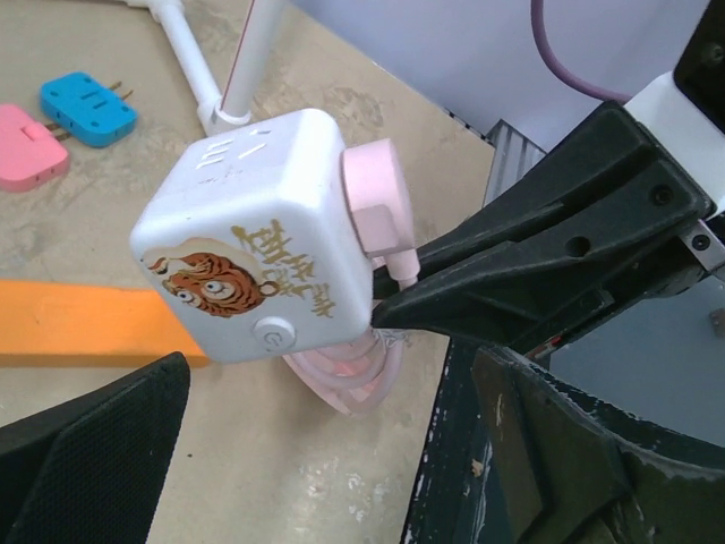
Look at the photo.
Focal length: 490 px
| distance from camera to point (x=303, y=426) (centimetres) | 38.8 |
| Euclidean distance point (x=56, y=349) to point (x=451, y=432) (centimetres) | 32.5 |
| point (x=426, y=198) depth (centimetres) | 58.9 |
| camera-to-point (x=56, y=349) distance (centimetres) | 30.7 |
